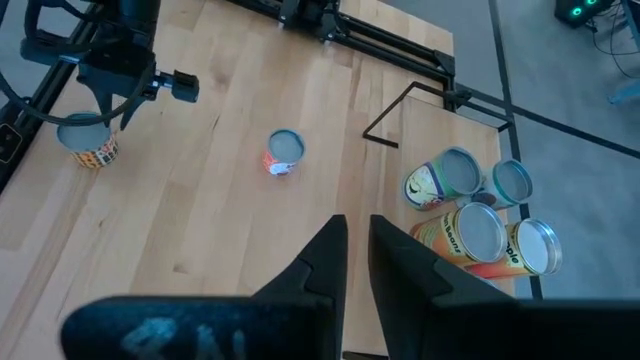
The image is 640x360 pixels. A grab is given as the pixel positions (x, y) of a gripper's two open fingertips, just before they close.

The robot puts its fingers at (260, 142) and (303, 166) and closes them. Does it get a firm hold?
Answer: Yes

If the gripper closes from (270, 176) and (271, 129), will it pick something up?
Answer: Yes

